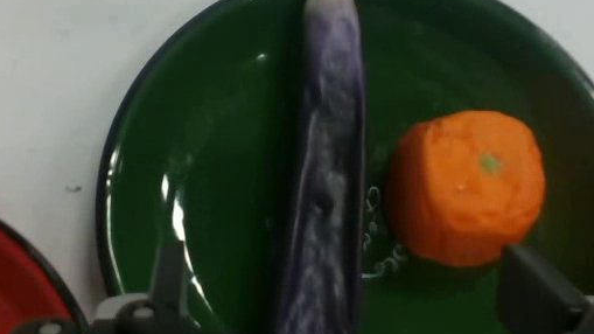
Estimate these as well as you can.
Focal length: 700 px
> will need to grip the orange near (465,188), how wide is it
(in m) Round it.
I'd say 0.06 metres.
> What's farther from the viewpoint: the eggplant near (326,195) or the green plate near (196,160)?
The green plate is more distant.
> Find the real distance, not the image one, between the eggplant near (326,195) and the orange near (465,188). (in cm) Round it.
Roughly 5 centimetres.
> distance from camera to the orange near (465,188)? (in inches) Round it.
10 inches, roughly.
